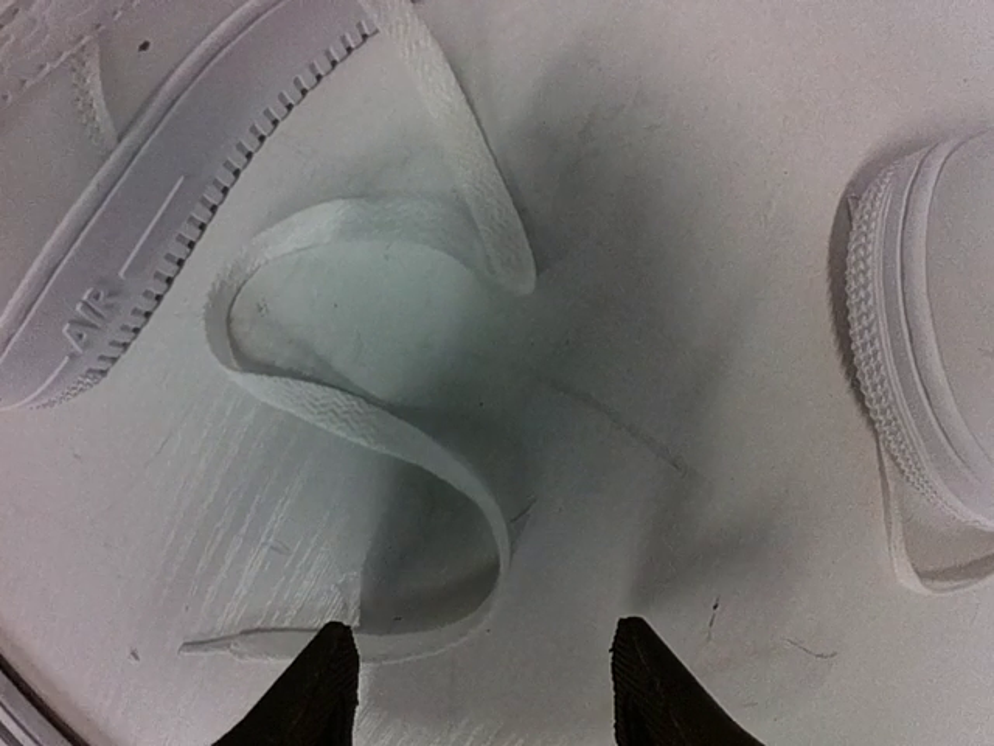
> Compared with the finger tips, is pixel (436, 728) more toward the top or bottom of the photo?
Bottom
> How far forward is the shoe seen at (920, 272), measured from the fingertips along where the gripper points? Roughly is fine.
Roughly 1 cm
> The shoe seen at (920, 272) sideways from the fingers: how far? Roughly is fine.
7 cm to the right
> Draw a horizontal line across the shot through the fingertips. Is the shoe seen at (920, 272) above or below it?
Above
